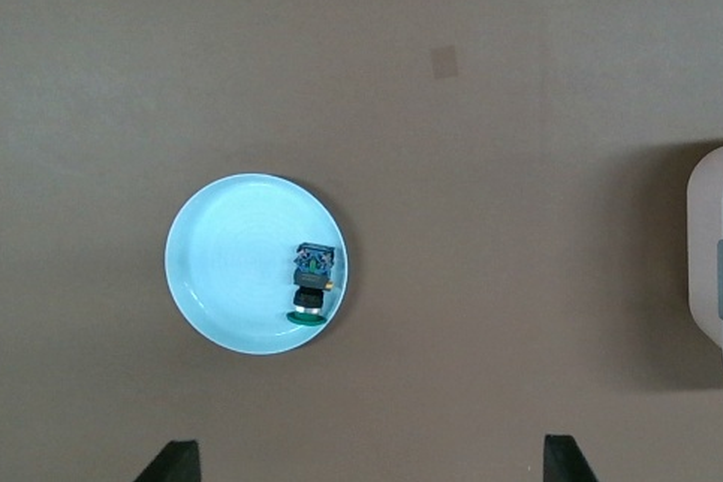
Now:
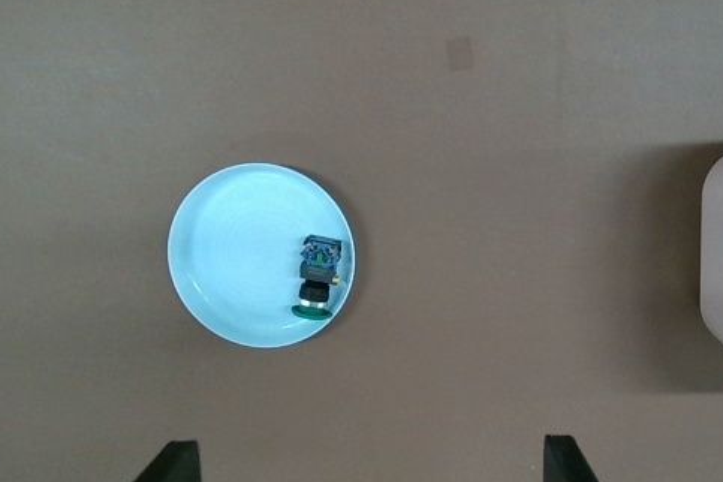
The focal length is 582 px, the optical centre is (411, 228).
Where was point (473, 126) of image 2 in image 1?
[460, 132]
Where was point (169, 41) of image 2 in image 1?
[163, 57]
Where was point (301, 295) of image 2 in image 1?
[296, 302]
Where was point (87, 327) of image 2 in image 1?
[88, 338]
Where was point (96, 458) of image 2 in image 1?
[99, 468]
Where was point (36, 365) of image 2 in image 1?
[39, 377]
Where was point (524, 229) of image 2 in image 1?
[513, 232]
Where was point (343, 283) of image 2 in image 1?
[337, 289]
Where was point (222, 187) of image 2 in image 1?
[217, 198]
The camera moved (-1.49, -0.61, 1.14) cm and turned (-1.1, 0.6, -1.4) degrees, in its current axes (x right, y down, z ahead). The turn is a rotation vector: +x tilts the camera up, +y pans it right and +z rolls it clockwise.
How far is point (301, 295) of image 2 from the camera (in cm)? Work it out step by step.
In image 1: (296, 302)
Lens distortion: small
Corrected for the turn = (296, 302) rotated by (1.1, -0.6, 1.4) degrees = (288, 288)
Shift in x = 288 - 301 = -13 px
Pixels from centre = 288 - 411 = -123 px
Depth = (focal length * move right - pixels from centre * move ahead) / shift = (582 * (-1.49) - (-123) * 1.14) / (-13) = (-867.18 - (-140.22)) / (-13) = -726.96 / (-13) = 55.9 cm
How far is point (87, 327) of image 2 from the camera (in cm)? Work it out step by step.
In image 1: (88, 338)
Lens distortion: small
Corrected for the turn = (88, 338) rotated by (1.1, -0.6, 1.4) degrees = (79, 319)
Shift in x = 79 - 87 = -8 px, too small to triangulate
Depth by eye: about 60.0 cm
